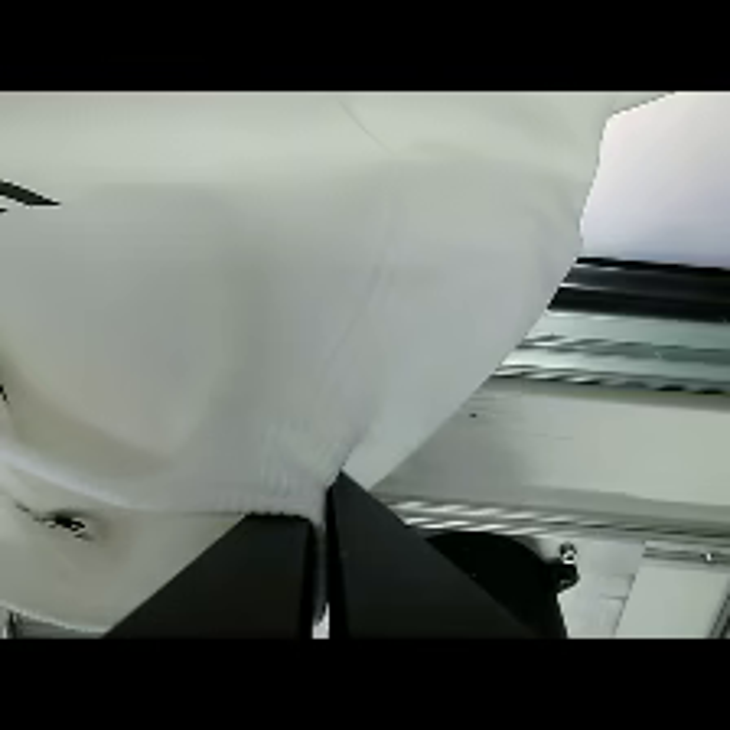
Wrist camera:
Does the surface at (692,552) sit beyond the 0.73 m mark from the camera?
no
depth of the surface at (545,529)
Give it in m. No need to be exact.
It's roughly 0.44 m from the lens.
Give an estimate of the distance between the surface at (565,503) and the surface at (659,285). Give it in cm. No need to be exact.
Close to 14 cm.
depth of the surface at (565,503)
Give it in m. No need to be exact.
0.43 m or so.
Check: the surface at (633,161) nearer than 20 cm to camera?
no
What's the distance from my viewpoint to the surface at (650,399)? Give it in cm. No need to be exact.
40 cm.
